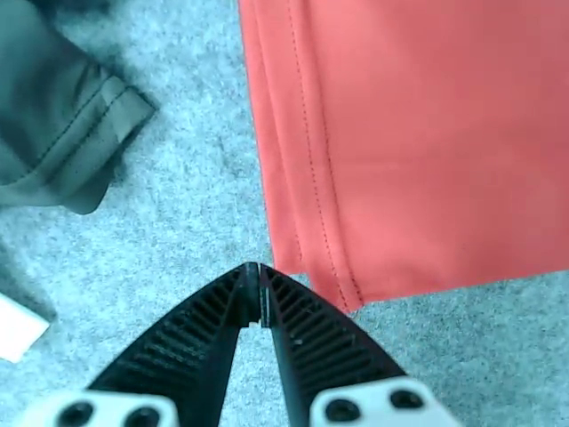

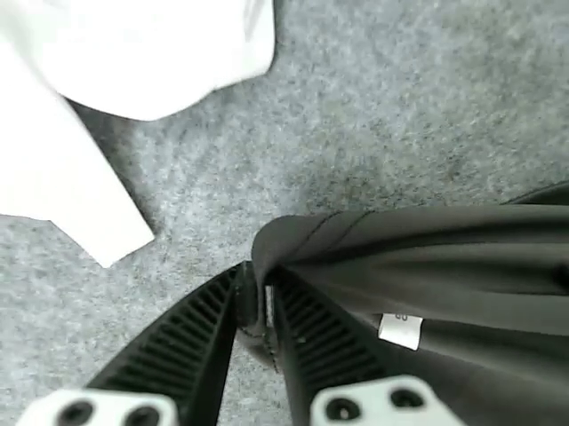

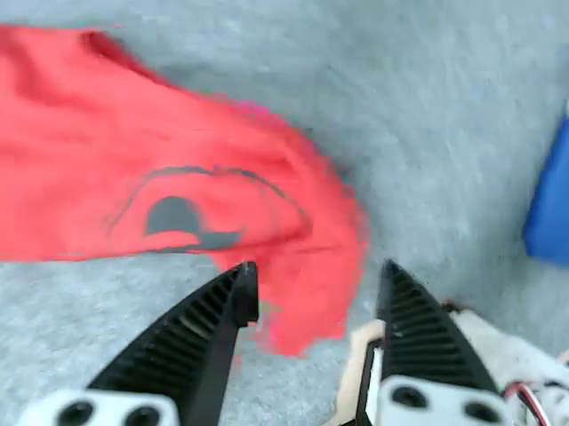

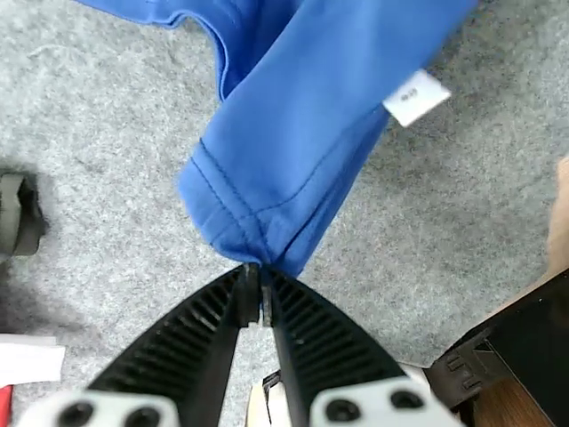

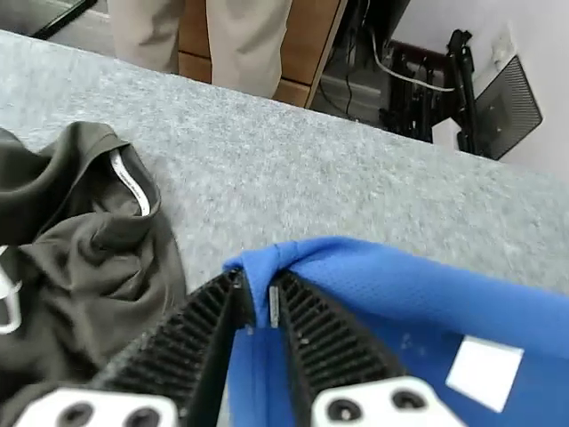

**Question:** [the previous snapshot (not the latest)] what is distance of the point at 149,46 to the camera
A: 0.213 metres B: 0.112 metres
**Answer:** A

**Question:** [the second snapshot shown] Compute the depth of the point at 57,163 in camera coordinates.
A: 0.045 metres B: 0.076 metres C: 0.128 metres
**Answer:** C

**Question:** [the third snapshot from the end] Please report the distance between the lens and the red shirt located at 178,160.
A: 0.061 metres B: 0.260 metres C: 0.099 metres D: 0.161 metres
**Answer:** B

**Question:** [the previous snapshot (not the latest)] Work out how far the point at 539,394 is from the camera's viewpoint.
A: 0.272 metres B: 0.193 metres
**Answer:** B

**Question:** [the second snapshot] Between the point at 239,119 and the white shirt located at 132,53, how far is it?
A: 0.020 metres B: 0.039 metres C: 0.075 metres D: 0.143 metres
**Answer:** B

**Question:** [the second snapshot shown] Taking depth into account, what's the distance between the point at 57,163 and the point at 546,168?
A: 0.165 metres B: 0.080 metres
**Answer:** A

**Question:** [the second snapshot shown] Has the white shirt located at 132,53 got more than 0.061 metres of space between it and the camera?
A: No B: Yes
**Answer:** B

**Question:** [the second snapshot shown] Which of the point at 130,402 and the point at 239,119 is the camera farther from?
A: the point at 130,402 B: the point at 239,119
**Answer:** B

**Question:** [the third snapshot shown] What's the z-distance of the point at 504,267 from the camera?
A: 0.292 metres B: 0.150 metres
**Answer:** A

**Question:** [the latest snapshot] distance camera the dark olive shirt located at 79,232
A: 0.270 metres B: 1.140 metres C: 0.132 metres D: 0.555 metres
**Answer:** A

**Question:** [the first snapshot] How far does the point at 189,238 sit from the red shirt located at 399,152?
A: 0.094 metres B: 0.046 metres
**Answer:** A

